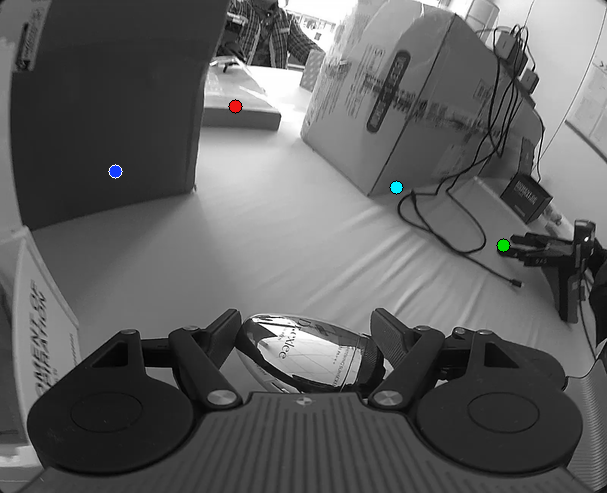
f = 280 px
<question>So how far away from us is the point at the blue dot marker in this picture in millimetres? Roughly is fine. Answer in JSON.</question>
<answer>{"result_mm": 204}</answer>
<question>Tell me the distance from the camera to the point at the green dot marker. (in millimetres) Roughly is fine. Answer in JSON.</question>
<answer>{"result_mm": 410}</answer>
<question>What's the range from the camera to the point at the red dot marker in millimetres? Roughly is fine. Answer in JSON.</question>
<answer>{"result_mm": 406}</answer>
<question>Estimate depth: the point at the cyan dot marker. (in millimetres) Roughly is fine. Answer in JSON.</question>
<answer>{"result_mm": 410}</answer>
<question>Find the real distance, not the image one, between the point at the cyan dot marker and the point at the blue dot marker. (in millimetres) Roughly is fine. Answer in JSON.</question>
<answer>{"result_mm": 370}</answer>
